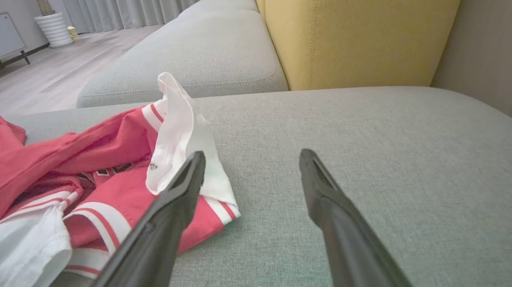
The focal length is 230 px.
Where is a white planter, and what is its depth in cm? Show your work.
Location: (51, 23)
Endpoints: (44, 33), (66, 25)
Apparent size = √((66 − 44)² + (33 − 25)²) = 23 px
Physical size ≈ 27.1 cm
Distance = focal length × physical size ÷ apparent size = 230 × 27.1 ÷ 23 = 271.0 cm
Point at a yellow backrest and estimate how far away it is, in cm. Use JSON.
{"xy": [357, 5], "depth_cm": 42.1}
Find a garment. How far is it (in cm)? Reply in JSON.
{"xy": [76, 175], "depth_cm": 21.4}
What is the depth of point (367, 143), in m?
0.265
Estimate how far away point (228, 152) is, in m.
0.265
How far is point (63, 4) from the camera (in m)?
3.304
